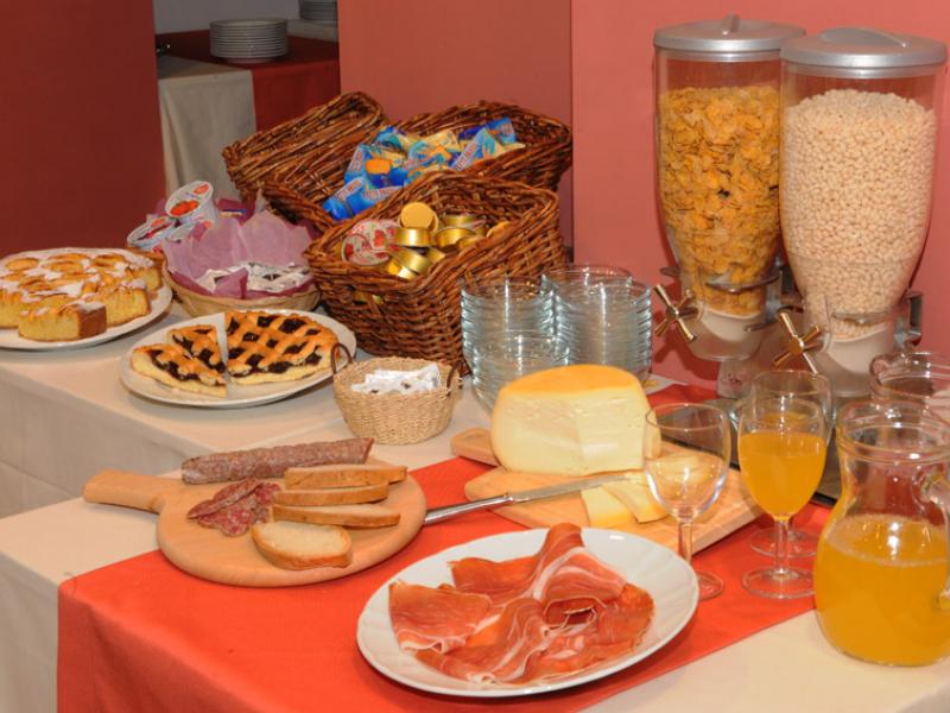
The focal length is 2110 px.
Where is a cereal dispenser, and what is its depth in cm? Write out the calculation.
Location: (721, 180)
Endpoints: (717, 23), (721, 383)
Size in pixels = √((721 − 717)² + (383 − 23)²) = 360 px
Physical size ≈ 39.3 cm
Distance = focal length × physical size ÷ size in pixels = 2110 × 39.3 ÷ 360 = 230.3 cm
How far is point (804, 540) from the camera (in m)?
2.118
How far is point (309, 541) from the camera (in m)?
2.048
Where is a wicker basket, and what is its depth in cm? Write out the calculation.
Location: (506, 165)
Endpoints: (266, 196), (570, 132)
Size in pixels = √((570 − 266)² + (196 − 132)²) = 311 px
Physical size ≈ 42.8 cm
Distance = focal length × physical size ÷ size in pixels = 2110 × 42.8 ÷ 311 = 290.4 cm
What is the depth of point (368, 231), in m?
2.643
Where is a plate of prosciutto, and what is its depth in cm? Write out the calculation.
Location: (527, 612)
Endpoints: (356, 638), (696, 586)
Size in pixels = √((696 − 356)² + (638 − 586)²) = 344 px
Physical size ≈ 30.9 cm
Distance = focal length × physical size ÷ size in pixels = 2110 × 30.9 ÷ 344 = 189.5 cm
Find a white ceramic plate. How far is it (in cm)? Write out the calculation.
Location: (518, 544)
Endpoints: (356, 639), (694, 578)
Size in pixels = √((694 − 356)² + (639 − 578)²) = 343 px
Physical size ≈ 31.5 cm
Distance = focal length × physical size ÷ size in pixels = 2110 × 31.5 ÷ 343 = 193.8 cm
